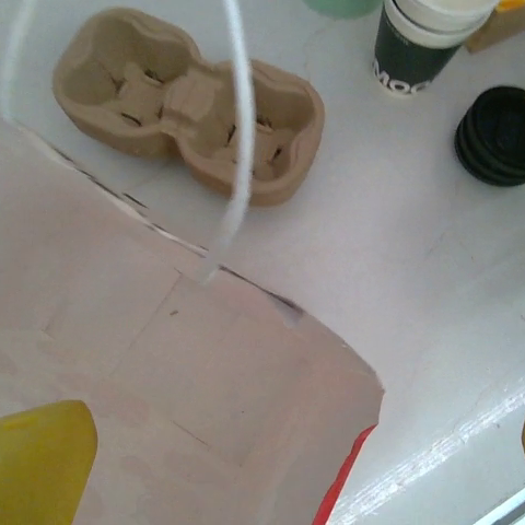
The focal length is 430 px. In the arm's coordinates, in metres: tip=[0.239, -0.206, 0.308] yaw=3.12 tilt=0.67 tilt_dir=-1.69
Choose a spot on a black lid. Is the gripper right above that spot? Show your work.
Black lid: pixel (501, 136)
Where the gripper would land: (283, 374)
Error right in the image ~ 0.202 m
Error up in the image ~ 0.212 m
Image right, in the arm's axes = (cos(yaw), sin(yaw)) = (cos(3.12), sin(3.12)) = (-1.000, 0.022)
Image up, in the arm's axes = (-sin(yaw), cos(yaw)) = (-0.022, -1.000)
Move = error right * image right + error up * image up = 0.202 * (-1.000, 0.022) + 0.212 * (-0.022, -1.000) = (-0.207, -0.208) m
New position = tip + move = (0.239, -0.206) + (-0.207, -0.208) = (0.032, -0.414) m
Distance to move = sqrt((-0.207)**2 + (-0.208)**2) = 0.293 m
Lined up (within 0.02 m)? 0.293 >= 0.02, so no
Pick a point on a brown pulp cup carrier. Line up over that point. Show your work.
Brown pulp cup carrier: pixel (133, 82)
Where the gripper would land: (283, 374)
Error right in the image ~ -0.133 m
Error up in the image ~ 0.253 m
Image right, in the arm's axes = (cos(yaw), sin(yaw)) = (cos(3.12), sin(3.12)) = (-1.000, 0.022)
Image up, in the arm's axes = (-sin(yaw), cos(yaw)) = (-0.022, -1.000)
Move = error right * image right + error up * image up = -0.133 * (-1.000, 0.022) + 0.253 * (-0.022, -1.000) = (0.127, -0.256) m
New position = tip + move = (0.239, -0.206) + (0.127, -0.256) = (0.366, -0.462) m
Distance to move = sqrt(0.127**2 + (-0.256)**2) = 0.286 m
Lined up to begin with (within 0.02 m)? 0.286 >= 0.02, so no
